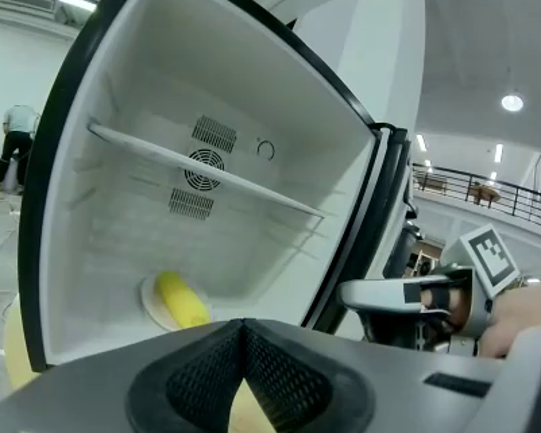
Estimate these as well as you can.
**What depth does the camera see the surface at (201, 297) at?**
The camera sees the surface at (201, 297) at a depth of 0.398 meters.

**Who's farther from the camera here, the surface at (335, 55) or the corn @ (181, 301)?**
Ranking the surface at (335, 55) and the corn @ (181, 301) by depth, the farther comes out as the surface at (335, 55).

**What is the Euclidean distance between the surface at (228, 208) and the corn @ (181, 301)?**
Measured in 3D, the distance from the surface at (228, 208) to the corn @ (181, 301) is 0.217 meters.

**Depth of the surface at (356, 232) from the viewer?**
The surface at (356, 232) has a depth from the camera of 0.336 meters.

